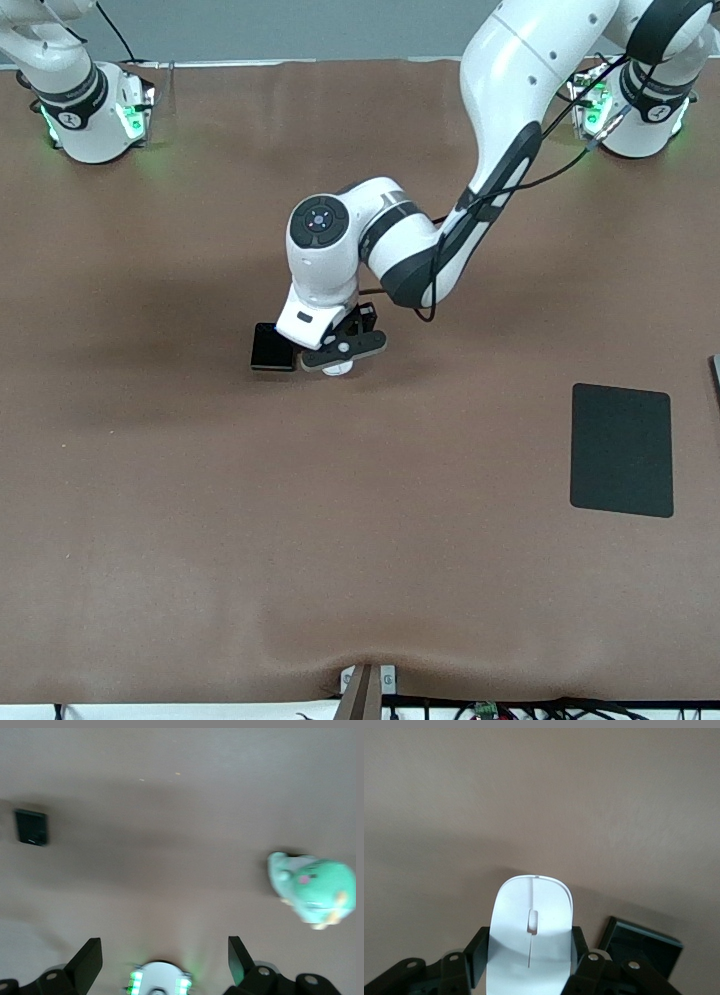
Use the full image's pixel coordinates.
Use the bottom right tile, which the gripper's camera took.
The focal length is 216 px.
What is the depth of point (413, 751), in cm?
19.1
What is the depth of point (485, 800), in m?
0.196
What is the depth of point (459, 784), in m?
0.195
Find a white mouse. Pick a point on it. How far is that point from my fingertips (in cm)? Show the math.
Where the fingertips would meet: pixel (530, 945), depth ≈ 16.4 cm
White mouse: pixel (531, 900), depth ≈ 14.7 cm
Forward = object depth − fingertip depth = 14.7 − 16.4 = -1.7 cm
Right of the fingertips ≈ 0.2 cm
Down from the fingertips ≈ -3.7 cm
Straight-line distance = √(forward² + right² + down²) = √((-1.7)² + 0.2² + (-3.7)²) = 4.1 cm
